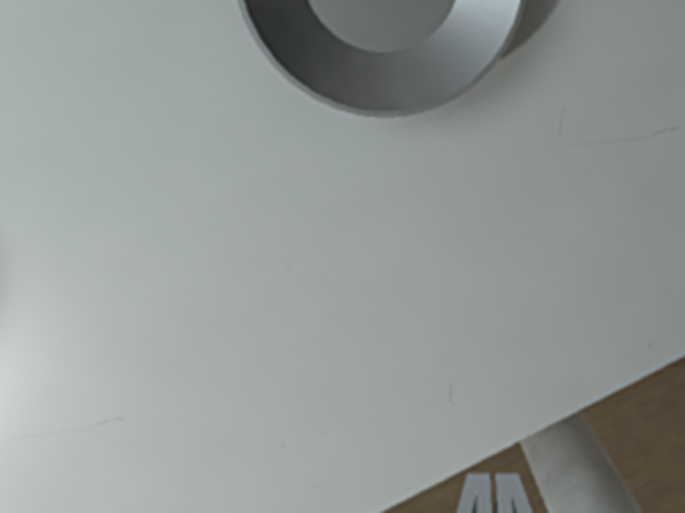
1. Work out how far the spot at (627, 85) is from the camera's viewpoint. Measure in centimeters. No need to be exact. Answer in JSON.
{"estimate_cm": 42}
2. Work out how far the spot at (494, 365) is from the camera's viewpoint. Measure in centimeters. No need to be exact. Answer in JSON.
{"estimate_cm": 47}
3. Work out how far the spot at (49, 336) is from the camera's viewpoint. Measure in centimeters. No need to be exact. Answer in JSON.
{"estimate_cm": 46}
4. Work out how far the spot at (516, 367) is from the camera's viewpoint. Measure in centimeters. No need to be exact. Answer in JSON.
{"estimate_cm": 47}
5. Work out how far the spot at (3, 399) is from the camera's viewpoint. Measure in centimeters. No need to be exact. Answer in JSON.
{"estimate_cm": 47}
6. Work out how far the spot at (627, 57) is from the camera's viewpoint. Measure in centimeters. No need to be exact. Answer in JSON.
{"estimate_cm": 41}
